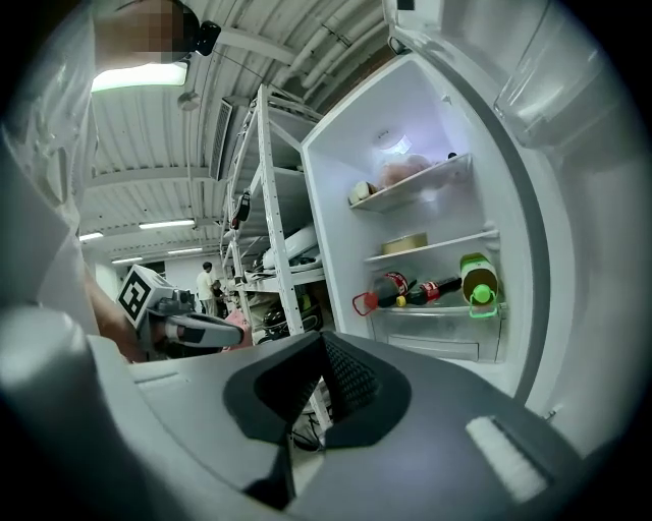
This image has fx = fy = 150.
Of pixel 375,351 and pixel 334,284, which lies nearer to the camera? -> Pixel 375,351.
Can you estimate how far pixel 375,351 is from pixel 294,161? -> Close to 123.3 centimetres.
Estimate depth: pixel 192,270. -> Maybe 382.3 centimetres.
Give me the depth of pixel 191,269. -> It's about 380.8 centimetres away.
Which is closer to where the photo was taken from, pixel 206,189 or pixel 283,221? -> Pixel 283,221 is nearer.
Could you work out the distance between pixel 283,221 and pixel 334,284? -> The distance is about 85.5 centimetres.
Checking: how far is pixel 294,161 from my camera right now? -> 100.1 centimetres or so.
